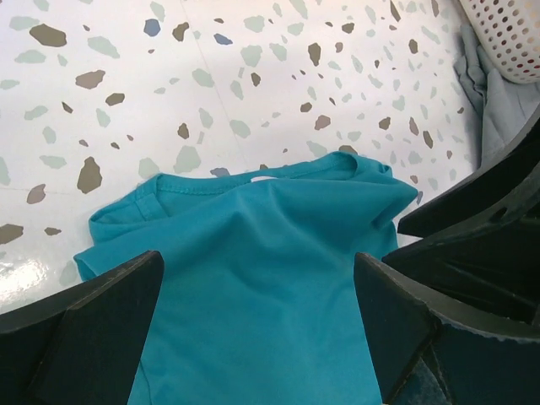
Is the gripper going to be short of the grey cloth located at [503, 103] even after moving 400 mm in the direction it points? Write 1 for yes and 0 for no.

0

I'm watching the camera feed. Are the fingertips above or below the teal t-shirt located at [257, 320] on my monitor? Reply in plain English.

The fingertips appear above the teal t-shirt located at [257, 320] in the photo.

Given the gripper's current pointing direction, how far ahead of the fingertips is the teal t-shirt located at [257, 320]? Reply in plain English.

The forward distance from the fingertips along the gripper's pointing direction to the teal t-shirt located at [257, 320] is 1.3 cm.

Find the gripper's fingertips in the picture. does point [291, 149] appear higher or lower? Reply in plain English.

In the picture, point [291, 149] appears higher than the gripper's fingertips.

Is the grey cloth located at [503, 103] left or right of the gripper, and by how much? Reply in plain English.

Measured sideways from the fingers, the position of the grey cloth located at [503, 103] is 26.7 cm right.

